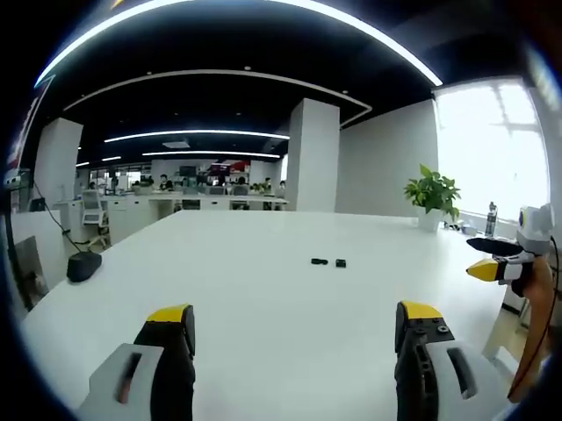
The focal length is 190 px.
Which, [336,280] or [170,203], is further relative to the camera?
[170,203]

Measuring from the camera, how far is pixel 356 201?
3442 millimetres

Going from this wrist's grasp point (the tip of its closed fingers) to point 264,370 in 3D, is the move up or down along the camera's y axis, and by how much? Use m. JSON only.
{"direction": "down", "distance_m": 0.067}

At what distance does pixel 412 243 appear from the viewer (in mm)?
531

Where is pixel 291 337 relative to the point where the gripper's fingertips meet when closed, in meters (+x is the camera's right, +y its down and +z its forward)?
(0.004, 0.061, 0.029)

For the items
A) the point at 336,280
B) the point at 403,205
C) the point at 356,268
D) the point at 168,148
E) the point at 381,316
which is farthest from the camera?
the point at 168,148

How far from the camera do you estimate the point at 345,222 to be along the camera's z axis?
0.85 metres

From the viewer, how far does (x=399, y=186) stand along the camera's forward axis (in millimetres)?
2431

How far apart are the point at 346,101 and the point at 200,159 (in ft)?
14.77

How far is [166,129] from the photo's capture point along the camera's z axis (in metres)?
3.95

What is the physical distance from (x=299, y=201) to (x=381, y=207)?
4.503 ft

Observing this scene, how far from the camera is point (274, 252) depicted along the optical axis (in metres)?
0.39

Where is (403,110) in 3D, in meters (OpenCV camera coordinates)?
(1.839, -1.762, 2.190)

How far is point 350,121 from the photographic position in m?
3.40

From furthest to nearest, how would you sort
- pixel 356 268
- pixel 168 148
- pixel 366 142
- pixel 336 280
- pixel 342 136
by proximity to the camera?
pixel 168 148 → pixel 342 136 → pixel 366 142 → pixel 356 268 → pixel 336 280

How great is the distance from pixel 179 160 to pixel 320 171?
460.1 centimetres

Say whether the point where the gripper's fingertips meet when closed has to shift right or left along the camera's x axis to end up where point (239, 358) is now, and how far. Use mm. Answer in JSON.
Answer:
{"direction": "left", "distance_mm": 39}

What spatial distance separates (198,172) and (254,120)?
7.790 ft

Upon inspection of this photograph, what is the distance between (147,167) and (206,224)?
245.87 inches

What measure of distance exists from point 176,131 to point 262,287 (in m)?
5.35

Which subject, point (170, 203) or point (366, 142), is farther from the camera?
point (366, 142)

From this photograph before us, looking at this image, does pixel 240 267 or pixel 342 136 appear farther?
pixel 342 136

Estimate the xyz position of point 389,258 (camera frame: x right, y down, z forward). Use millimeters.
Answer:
(235, 89, 385)

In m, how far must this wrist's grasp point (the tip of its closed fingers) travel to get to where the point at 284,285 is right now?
0.14

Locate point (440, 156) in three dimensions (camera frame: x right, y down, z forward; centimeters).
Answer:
(201.2, -84.9, 175.7)

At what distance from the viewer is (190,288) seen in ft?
0.67

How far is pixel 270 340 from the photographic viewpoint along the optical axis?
0.478 feet
